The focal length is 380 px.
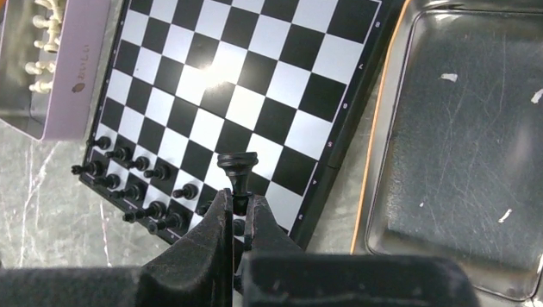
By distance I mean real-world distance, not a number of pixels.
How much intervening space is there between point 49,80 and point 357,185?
0.411 metres

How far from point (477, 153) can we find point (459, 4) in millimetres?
106

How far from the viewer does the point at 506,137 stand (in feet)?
0.837

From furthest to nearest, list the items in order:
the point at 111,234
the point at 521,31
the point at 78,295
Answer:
the point at 111,234 → the point at 521,31 → the point at 78,295

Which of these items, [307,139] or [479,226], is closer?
[479,226]

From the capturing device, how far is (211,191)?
1.143ft

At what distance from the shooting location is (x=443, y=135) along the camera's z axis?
0.273 m

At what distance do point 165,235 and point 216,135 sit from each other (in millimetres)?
120

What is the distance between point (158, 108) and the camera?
375 millimetres

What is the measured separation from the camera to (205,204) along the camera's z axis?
34.9 cm

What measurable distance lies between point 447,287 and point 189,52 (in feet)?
1.154

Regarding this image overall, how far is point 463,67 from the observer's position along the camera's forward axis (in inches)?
10.47

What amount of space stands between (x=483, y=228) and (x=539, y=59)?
118 mm

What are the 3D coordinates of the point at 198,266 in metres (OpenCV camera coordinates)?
(-0.015, 0.023, 0.078)

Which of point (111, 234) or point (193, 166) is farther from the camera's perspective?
point (111, 234)

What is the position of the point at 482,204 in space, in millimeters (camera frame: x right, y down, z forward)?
(146, 36, 262)

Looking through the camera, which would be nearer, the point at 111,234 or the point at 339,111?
the point at 339,111

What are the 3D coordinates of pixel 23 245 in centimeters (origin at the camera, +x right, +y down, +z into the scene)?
(-35.7, 13.2, 52.3)

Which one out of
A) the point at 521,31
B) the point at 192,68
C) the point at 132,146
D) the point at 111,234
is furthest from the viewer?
the point at 111,234

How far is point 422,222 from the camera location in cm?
28.1

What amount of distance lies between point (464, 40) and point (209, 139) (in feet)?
0.723

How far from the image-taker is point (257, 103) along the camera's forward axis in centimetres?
32.3

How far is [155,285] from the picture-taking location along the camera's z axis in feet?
0.128
